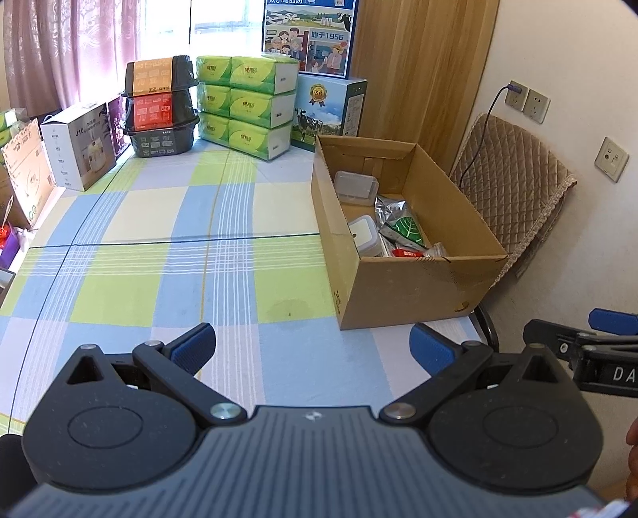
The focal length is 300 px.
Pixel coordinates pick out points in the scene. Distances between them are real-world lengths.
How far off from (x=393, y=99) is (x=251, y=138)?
46.8 centimetres

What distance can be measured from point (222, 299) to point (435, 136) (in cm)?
91.2

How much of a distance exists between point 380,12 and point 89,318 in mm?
954

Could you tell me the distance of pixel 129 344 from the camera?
32.2 cm

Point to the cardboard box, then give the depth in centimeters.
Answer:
[411,291], 34.0 centimeters

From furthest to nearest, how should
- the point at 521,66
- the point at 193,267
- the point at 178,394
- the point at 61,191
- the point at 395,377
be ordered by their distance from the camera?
the point at 521,66
the point at 61,191
the point at 193,267
the point at 395,377
the point at 178,394

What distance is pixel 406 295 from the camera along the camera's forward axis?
1.127 feet

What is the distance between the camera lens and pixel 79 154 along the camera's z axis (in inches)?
19.30

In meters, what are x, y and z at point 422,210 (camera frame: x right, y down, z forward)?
(0.217, -0.085, 0.556)

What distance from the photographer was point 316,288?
43.4 centimetres

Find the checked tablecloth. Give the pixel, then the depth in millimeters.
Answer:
(159, 254), 444 millimeters

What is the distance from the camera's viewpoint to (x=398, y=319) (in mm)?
381

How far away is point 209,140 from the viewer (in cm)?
74.8

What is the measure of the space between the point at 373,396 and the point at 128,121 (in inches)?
30.46

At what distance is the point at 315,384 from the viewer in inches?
12.76

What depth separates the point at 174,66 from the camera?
0.534 metres

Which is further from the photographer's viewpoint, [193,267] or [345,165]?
[345,165]

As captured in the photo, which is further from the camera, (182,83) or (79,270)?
(182,83)

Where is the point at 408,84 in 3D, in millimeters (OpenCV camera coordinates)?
(296, -523, 782)
